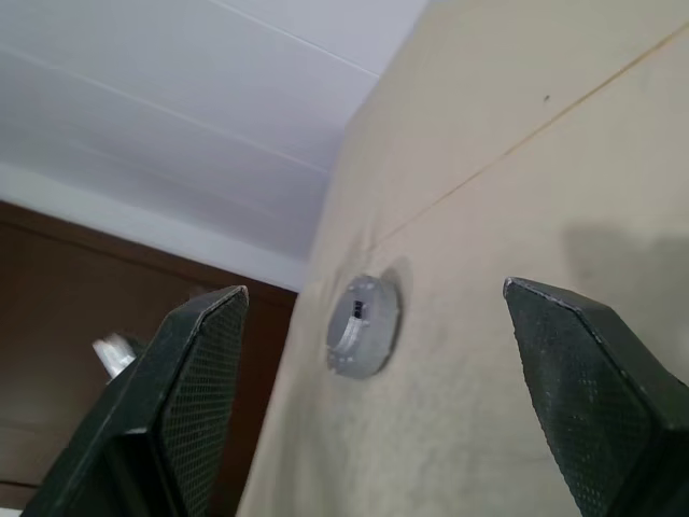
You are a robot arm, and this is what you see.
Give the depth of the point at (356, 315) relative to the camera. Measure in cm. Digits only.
30.9
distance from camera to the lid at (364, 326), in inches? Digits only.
11.8
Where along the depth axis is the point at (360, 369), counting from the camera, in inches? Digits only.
12.2
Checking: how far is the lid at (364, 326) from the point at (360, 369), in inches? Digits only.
1.3
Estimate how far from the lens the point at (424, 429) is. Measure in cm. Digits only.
23.4
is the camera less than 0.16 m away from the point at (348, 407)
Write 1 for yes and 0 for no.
0
